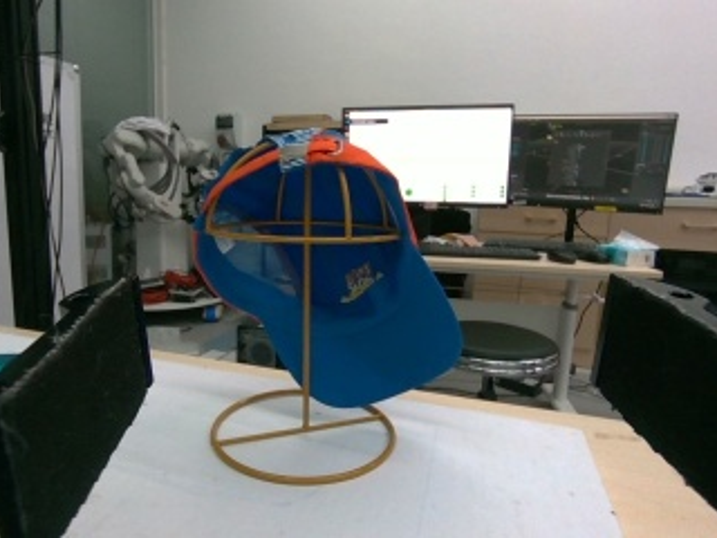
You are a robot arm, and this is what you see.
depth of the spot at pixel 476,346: 1.18 meters
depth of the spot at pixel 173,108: 3.52 meters
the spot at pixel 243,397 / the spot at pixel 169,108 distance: 3.59 meters
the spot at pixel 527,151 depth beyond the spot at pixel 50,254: 0.43 meters
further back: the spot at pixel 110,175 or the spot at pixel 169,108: The spot at pixel 169,108
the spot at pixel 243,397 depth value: 0.48 meters
